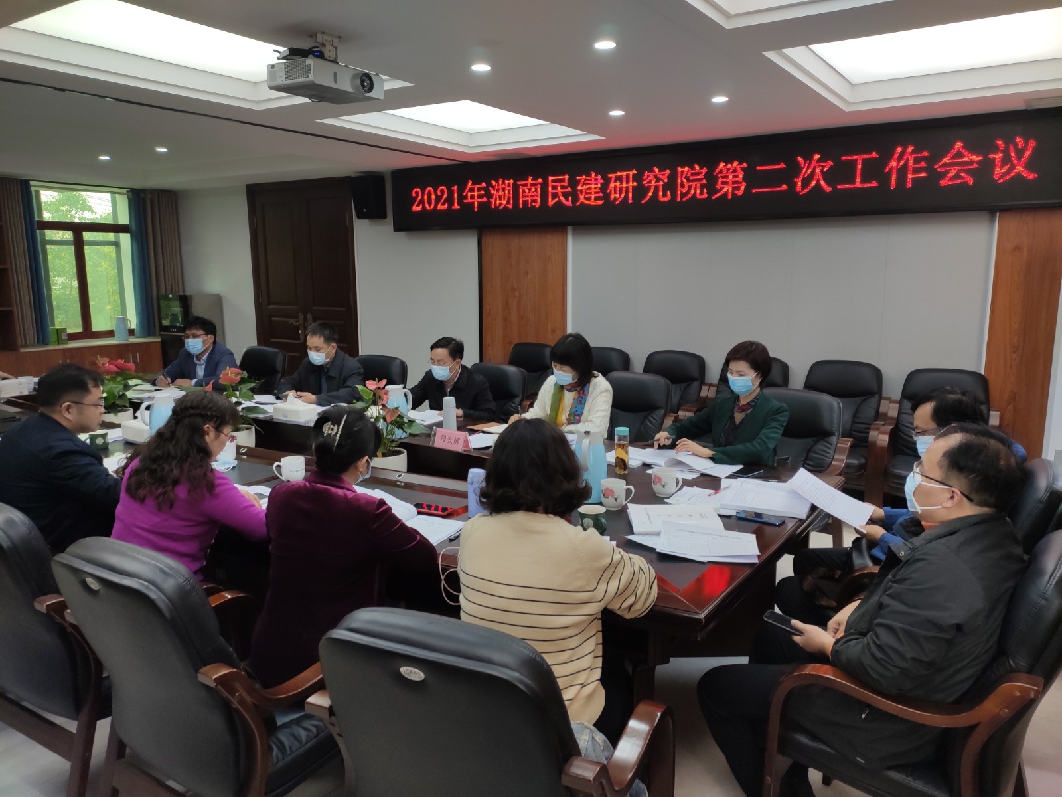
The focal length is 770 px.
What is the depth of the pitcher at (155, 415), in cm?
347.5
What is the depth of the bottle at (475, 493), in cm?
259.1
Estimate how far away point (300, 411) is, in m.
4.24
